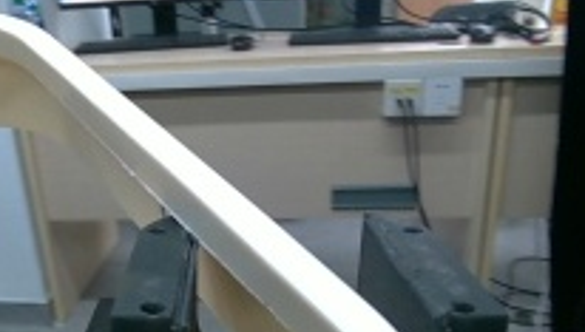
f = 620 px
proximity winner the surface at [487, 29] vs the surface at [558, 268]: the surface at [558, 268]
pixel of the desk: [336, 55]
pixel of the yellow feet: no yellow feet in view
